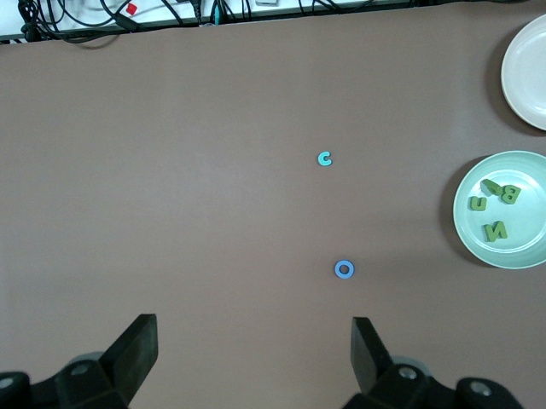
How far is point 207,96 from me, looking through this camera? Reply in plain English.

613 mm from the camera.

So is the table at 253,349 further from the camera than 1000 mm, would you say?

Nope.

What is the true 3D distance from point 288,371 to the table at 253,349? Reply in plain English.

77 mm or so.

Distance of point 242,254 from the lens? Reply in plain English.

Around 615 mm.

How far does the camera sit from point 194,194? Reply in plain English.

Around 619 mm.

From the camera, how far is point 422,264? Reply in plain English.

Roughly 588 mm from the viewpoint.

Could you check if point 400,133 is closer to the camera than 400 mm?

Nope.

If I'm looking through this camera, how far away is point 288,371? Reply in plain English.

The depth is 612 mm.

